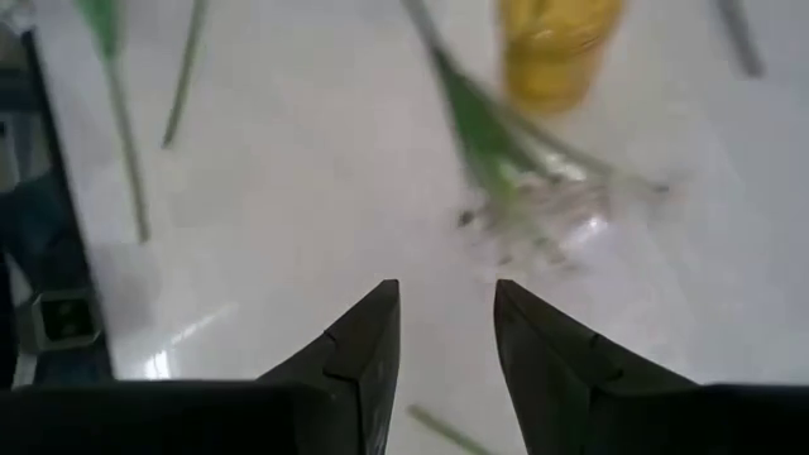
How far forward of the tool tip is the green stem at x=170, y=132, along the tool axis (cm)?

About 27.9 cm

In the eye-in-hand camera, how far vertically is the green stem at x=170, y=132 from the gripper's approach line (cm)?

Up 1.0 cm

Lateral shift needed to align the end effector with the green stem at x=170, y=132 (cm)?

Left 23.0 cm

